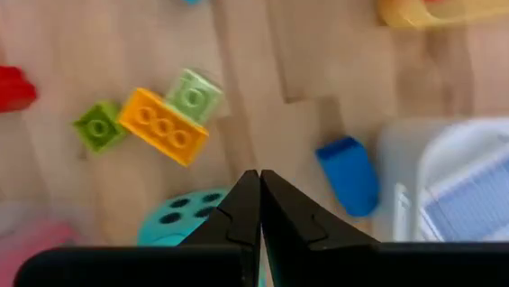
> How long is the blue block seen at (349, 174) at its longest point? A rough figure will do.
The object referred to as the blue block seen at (349, 174) is roughly 0.06 meters long.
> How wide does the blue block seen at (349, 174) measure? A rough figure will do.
Measured across, the blue block seen at (349, 174) comes to 0.03 meters.
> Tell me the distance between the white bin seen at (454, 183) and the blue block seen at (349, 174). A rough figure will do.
The white bin seen at (454, 183) and the blue block seen at (349, 174) are 0.09 meters apart.
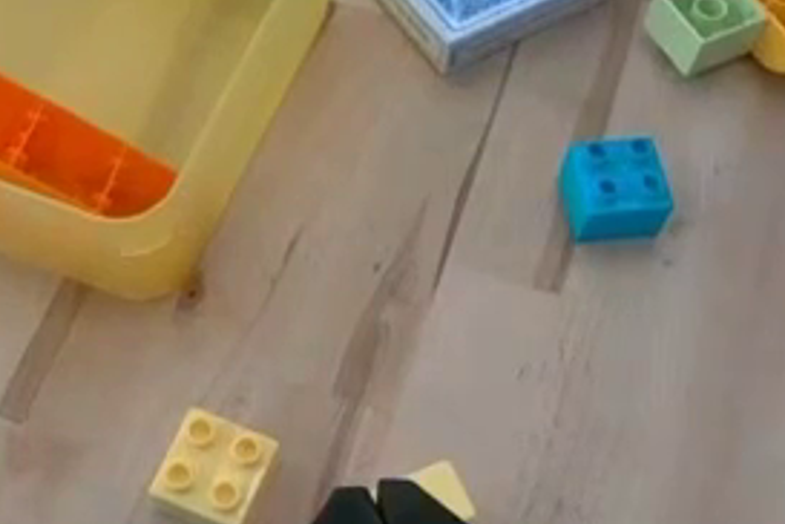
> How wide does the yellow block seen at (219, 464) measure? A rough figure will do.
Measured across, the yellow block seen at (219, 464) comes to 0.03 meters.
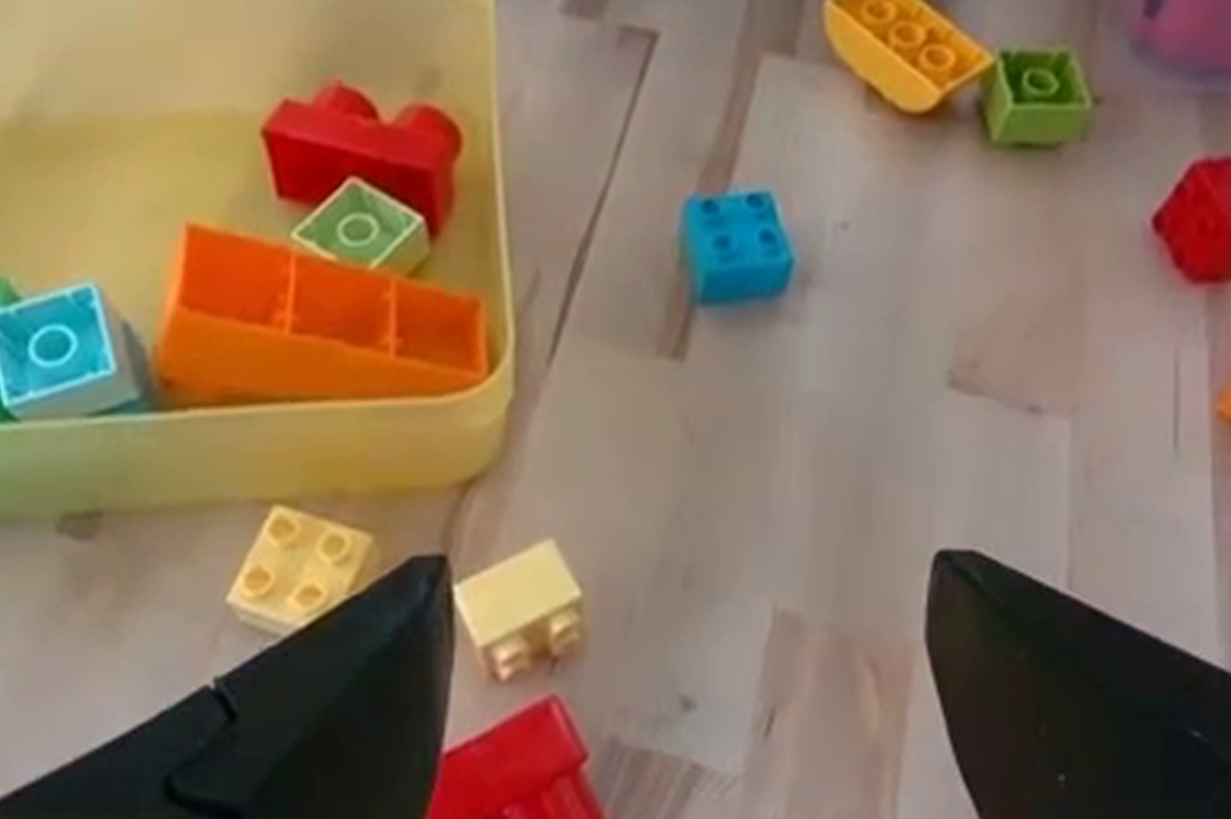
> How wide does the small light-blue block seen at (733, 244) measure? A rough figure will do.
Measured across, the small light-blue block seen at (733, 244) comes to 0.04 meters.
